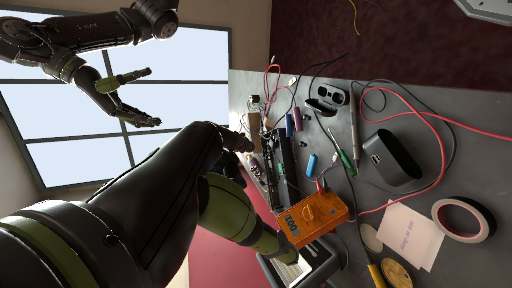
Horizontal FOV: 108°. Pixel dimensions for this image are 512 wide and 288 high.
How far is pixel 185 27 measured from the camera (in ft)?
6.23

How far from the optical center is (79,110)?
185.4cm

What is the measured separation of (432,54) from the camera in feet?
2.70

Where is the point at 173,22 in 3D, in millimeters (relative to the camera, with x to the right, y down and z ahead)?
(-233, -343, 526)

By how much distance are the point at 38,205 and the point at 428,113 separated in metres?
0.34

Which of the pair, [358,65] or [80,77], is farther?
[358,65]

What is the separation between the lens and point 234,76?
1.08 meters

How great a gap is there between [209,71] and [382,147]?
2.17 metres

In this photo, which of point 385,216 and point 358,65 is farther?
point 358,65

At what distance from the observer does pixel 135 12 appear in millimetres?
478

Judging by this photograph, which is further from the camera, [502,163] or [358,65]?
[358,65]

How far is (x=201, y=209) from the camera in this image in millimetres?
93

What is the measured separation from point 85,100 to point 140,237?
97.15 inches

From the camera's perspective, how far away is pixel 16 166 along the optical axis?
1.76 metres

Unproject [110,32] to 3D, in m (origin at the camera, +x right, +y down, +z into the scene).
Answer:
(-0.337, -0.258, 0.432)

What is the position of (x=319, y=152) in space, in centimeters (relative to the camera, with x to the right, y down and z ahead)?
(15.1, 2.0, 44.4)

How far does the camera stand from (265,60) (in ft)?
7.64

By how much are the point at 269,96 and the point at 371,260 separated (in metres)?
0.53

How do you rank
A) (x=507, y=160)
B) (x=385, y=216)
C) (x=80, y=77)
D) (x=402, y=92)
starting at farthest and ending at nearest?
(x=80, y=77)
(x=385, y=216)
(x=402, y=92)
(x=507, y=160)

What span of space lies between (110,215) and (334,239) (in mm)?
472

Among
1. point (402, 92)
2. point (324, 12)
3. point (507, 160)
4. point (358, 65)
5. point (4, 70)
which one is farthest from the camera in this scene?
point (4, 70)

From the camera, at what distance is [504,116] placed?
180mm

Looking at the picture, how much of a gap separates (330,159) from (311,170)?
0.07 metres
